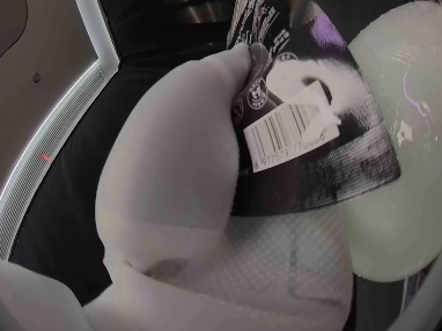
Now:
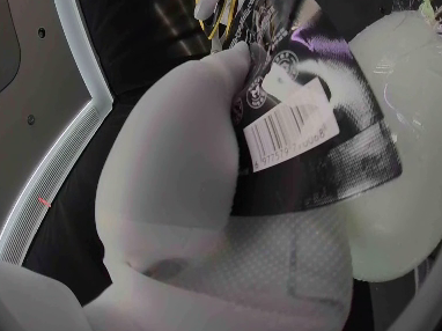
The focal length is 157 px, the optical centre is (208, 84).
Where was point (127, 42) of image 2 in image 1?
[137, 3]
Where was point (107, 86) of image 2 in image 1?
[113, 47]
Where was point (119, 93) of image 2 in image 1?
[126, 55]
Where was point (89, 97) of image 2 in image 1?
[95, 57]
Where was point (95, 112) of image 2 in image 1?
[101, 72]
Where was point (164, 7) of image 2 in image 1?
out of view
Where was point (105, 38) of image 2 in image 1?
out of view
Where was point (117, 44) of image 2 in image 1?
[126, 5]
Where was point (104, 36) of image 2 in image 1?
out of view
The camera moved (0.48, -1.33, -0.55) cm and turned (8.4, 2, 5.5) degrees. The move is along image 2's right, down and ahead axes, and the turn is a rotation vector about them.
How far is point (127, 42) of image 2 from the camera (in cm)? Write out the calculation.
Same point in image 1: (137, 3)
Lens distortion: too large to triangulate
Depth: about 109.6 cm
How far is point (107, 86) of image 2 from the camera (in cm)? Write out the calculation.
Same point in image 1: (113, 47)
Lens distortion: too large to triangulate
Depth: about 125.1 cm
